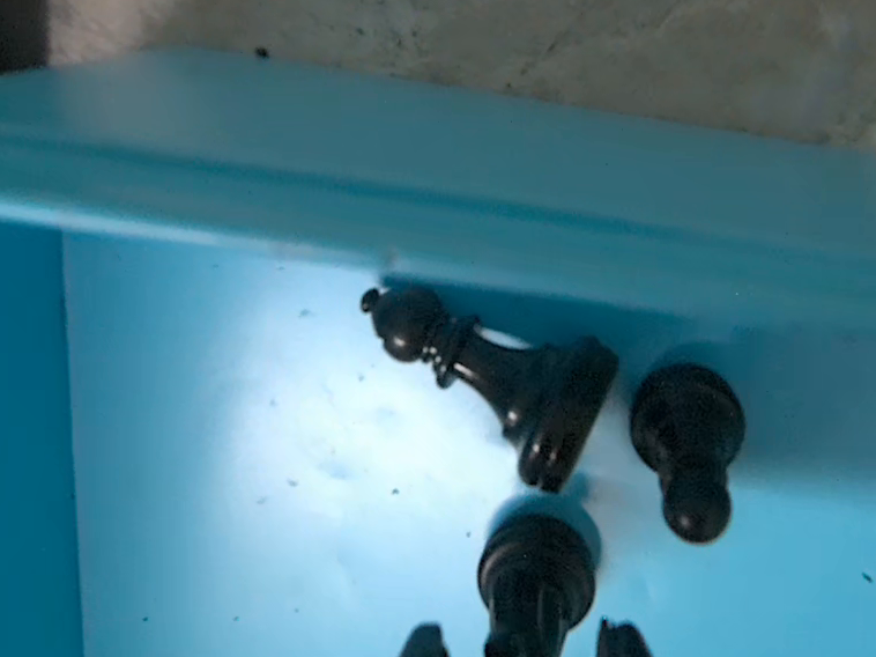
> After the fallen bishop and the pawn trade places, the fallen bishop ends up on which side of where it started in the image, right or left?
Right.
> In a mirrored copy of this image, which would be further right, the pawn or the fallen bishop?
The fallen bishop.
